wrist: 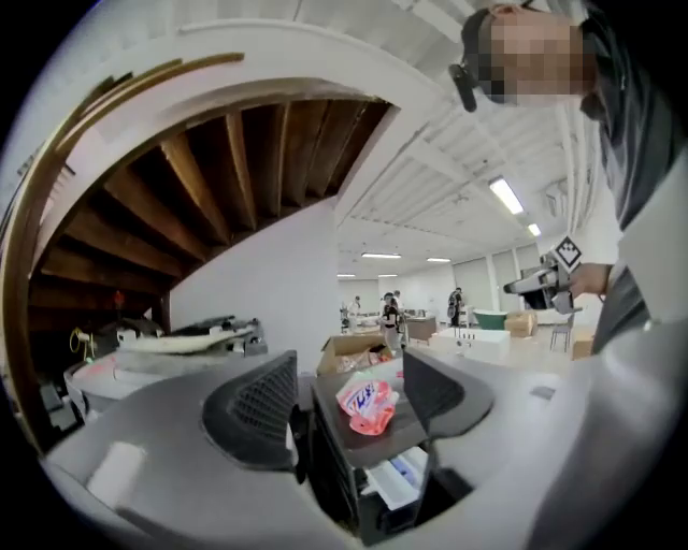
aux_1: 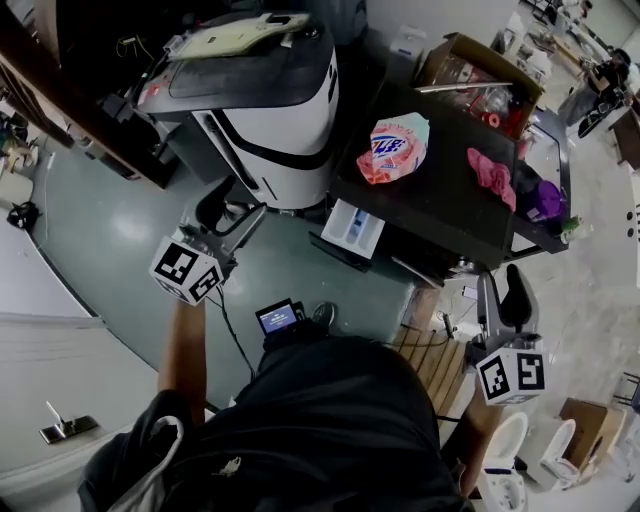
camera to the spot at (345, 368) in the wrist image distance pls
1.02 m

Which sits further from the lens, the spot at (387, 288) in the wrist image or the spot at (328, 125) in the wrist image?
the spot at (387, 288) in the wrist image

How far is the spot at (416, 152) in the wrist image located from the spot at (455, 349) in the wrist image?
3.26 m

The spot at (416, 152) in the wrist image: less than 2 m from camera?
yes

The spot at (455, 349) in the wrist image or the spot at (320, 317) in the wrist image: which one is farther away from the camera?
the spot at (455, 349) in the wrist image

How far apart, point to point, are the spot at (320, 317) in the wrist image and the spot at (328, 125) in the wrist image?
1.68 m

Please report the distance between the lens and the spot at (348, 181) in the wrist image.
1.55 m

